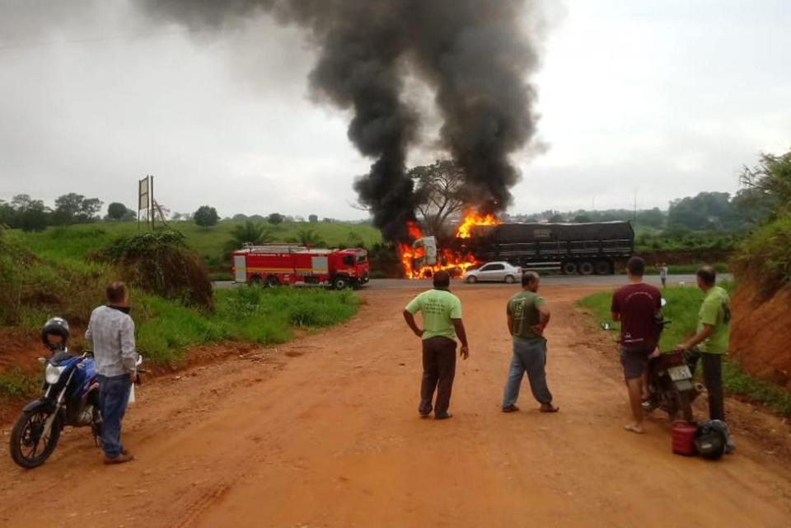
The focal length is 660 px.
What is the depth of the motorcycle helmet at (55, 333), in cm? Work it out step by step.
Endpoints: (55, 316), (55, 350)
True size: about 31.2 cm
Size in pixels = 350 - 316 = 34 px
Distance from the camera = focal length * true size / size in pixels = 660 * 31.2 / 34 = 605.6 cm
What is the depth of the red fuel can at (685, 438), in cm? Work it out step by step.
Endpoints: (684, 421), (684, 456)
True size: about 28.9 cm
Size in pixels = 456 - 421 = 35 px
Distance from the camera = focal length * true size / size in pixels = 660 * 28.9 / 35 = 545.0 cm
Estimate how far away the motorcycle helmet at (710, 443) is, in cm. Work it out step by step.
Endpoints: (710, 421), (710, 459)
True size: about 31.3 cm
Size in pixels = 459 - 421 = 38 px
Distance from the camera = focal length * true size / size in pixels = 660 * 31.3 / 38 = 543.6 cm
